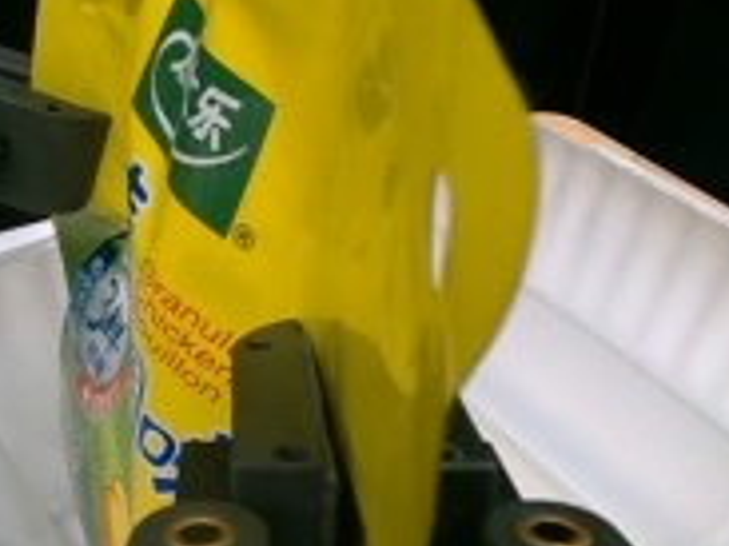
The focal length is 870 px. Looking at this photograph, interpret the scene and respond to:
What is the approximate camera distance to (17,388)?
8.97 inches

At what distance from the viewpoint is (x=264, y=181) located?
0.104 m

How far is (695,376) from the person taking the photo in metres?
0.267

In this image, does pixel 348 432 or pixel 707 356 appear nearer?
pixel 348 432

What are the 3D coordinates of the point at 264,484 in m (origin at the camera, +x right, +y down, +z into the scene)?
(-0.009, 0.018, 0.074)

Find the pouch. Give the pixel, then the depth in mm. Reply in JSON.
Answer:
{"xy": [288, 217], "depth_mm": 102}

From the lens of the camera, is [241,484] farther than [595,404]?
No

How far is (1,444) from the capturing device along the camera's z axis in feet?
0.760

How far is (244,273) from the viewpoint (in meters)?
0.111

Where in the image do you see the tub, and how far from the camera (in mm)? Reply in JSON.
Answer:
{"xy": [687, 336], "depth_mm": 265}

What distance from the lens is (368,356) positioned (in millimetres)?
82

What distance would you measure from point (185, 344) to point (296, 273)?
30 millimetres

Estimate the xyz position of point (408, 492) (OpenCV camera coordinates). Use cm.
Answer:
(0.4, 1.9, 7.3)

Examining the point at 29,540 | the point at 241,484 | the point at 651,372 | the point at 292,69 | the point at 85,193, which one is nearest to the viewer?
the point at 241,484

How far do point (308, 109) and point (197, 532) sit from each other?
0.163 ft

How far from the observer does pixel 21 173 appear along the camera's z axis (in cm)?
15.8

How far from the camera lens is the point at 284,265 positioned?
10.4 cm

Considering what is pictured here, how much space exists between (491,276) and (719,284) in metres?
0.209

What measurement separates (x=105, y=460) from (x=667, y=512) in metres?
0.171
